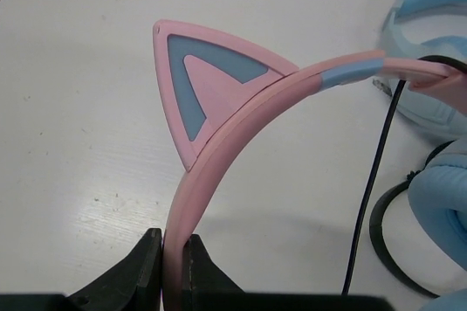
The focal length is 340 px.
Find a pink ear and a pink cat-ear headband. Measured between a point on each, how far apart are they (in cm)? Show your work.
Pink ear: pixel (211, 70), depth ≈ 11.8 cm
Pink cat-ear headband: pixel (225, 86), depth ≈ 11.8 cm
Gap in the image plane ≈ 0.7 cm
Depth gap = 11.8 − 11.8 = 0.0 cm
Distance = √(gap in the image plane² + depth gap²) = √(0.7² + 0.0²) = 0.7 cm
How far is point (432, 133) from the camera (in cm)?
42.6
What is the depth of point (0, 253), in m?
0.413
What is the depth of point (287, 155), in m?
0.427
